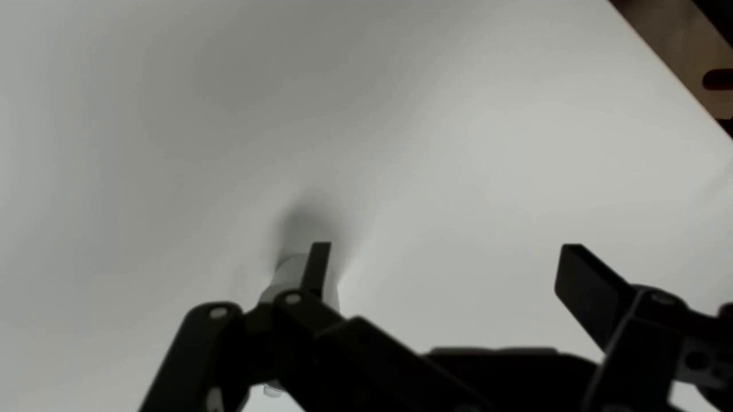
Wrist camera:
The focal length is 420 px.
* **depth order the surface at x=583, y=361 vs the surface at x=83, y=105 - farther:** surface at x=83, y=105
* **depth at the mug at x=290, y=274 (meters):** 0.418
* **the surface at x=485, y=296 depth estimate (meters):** 0.485
